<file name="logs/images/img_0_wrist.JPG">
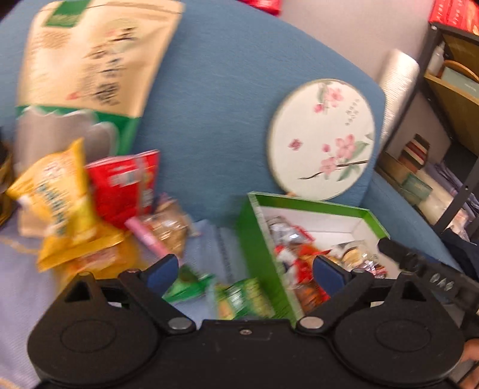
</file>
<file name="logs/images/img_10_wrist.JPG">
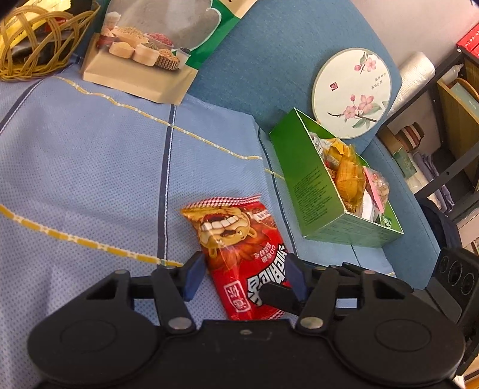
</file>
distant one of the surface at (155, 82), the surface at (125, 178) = the surface at (155, 82)
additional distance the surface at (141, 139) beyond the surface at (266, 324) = 124 mm
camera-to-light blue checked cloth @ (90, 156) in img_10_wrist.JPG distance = 140 mm
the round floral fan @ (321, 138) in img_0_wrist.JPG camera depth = 311 mm
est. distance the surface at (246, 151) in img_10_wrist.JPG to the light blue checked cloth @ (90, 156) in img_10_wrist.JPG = 199 mm
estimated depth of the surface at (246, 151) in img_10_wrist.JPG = 294 mm
